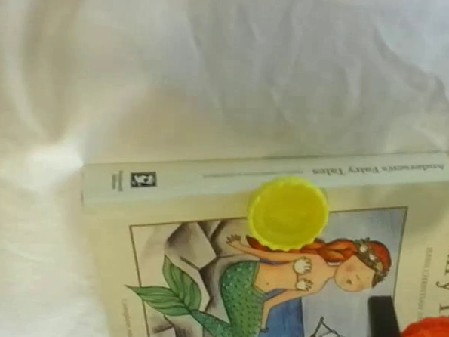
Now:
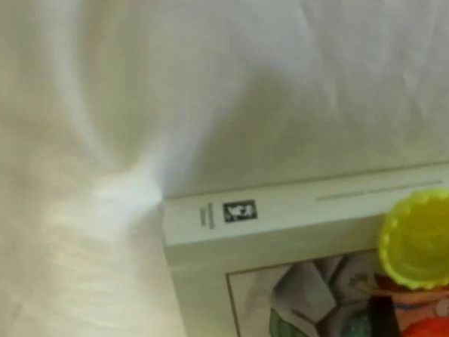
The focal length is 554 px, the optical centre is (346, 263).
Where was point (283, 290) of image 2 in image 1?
[174, 242]
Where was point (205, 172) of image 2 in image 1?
[117, 148]
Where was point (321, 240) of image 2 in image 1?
[204, 207]
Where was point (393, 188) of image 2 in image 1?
[263, 173]
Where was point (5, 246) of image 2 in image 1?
out of view
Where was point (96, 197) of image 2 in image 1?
[30, 159]
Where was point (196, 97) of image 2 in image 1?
[111, 93]
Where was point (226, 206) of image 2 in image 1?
[133, 175]
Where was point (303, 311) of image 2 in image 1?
[190, 259]
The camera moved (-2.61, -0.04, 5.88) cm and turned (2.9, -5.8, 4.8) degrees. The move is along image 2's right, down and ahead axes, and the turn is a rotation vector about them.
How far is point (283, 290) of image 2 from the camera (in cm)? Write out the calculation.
Match in image 1: (174, 242)
Lens distortion: small
Without the rotation = (174, 242) rotated by (-2.9, 5.8, -4.8) degrees = (234, 282)
Disparity in x = 234 − 283 = -49 px
Pixels from centre = 234 − 346 = -112 px
Depth = (focal length × move right − pixels from centre × move ahead) ÷ disparity = (554 × (-2.61) − (-112) × 5.88) ÷ (-49) = (-1445.94 − (-658.56)) ÷ (-49) = -787.38 ÷ (-49) = 16.1 cm
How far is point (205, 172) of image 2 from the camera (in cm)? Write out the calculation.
Match in image 1: (117, 148)
Lens distortion: small
Without the rotation = (117, 148) rotated by (-2.9, 5.8, -4.8) degrees = (175, 197)
Disparity in x = 175 − 205 = -30 px
Pixels from centre = 175 − 346 = -171 px
Depth = (focal length × move right − pixels from centre × move ahead) ÷ disparity = (554 × (-2.61) − (-171) × 5.88) ÷ (-30) = (-1445.94 − (-1005.48)) ÷ (-30) = -440.46 ÷ (-30) = 14.7 cm
